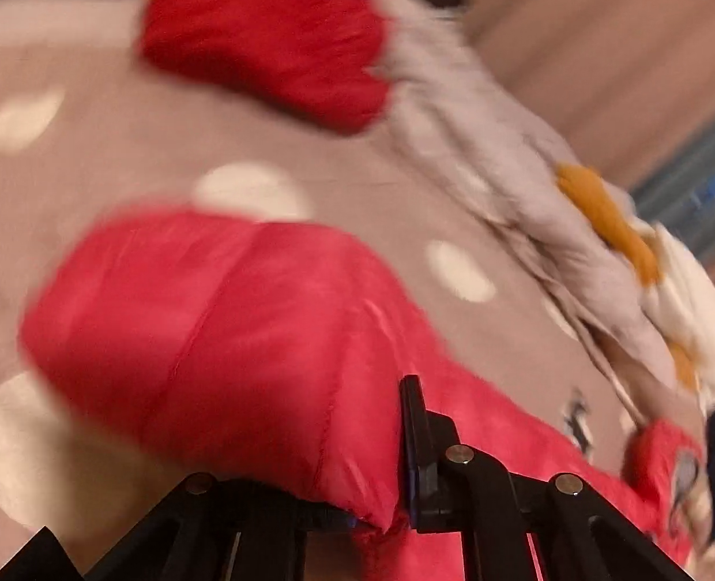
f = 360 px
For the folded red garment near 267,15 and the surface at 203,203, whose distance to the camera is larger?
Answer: The folded red garment near 267,15
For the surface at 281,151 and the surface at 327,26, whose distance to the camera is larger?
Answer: The surface at 327,26
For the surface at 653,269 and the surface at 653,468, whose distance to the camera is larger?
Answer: The surface at 653,269
